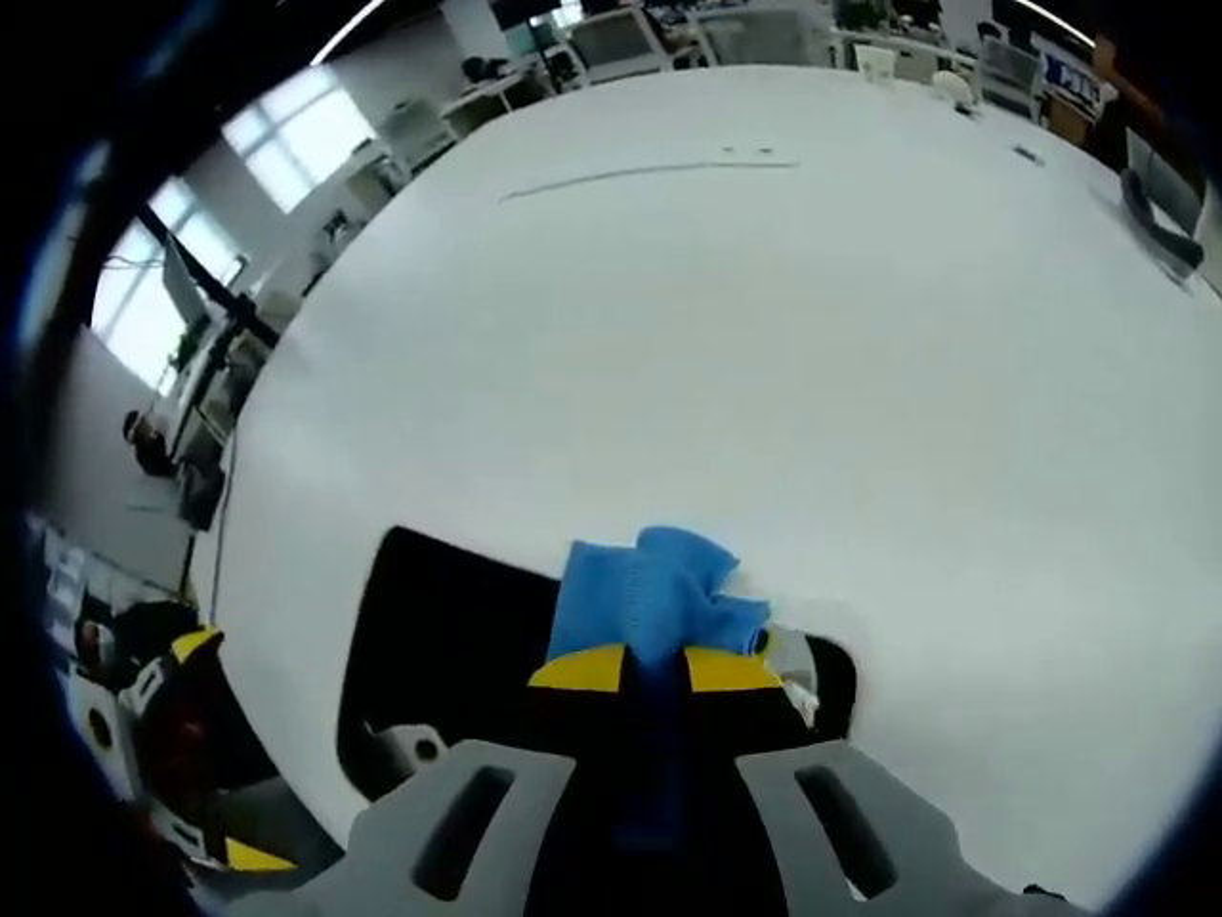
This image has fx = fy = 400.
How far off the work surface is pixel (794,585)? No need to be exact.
It's 0 cm up.
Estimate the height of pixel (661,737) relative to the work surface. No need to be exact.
Its height is 4 cm.
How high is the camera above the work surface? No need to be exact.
It's 15 cm up.
